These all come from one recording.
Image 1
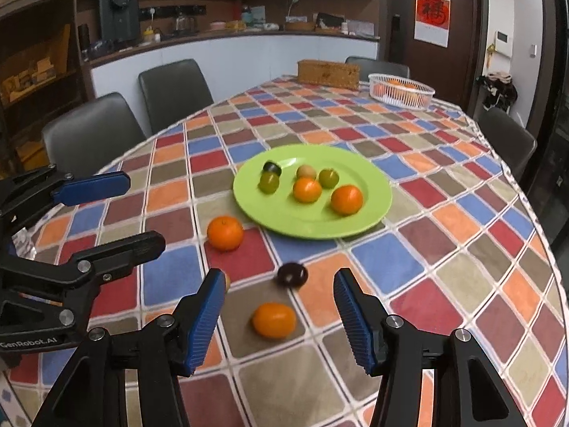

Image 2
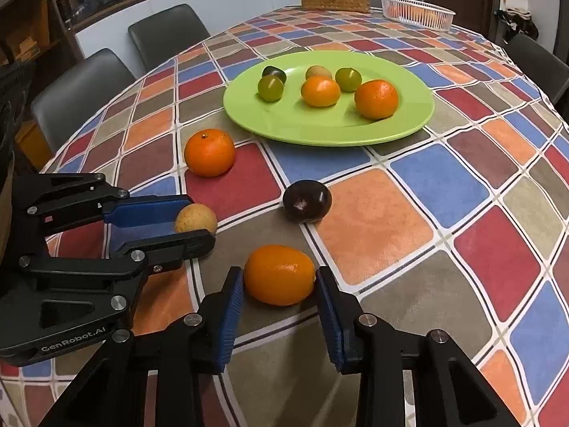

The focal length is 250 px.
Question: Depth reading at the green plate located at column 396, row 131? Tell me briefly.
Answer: Estimated at 16.8 cm.

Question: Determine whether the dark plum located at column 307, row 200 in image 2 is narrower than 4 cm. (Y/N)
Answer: Y.

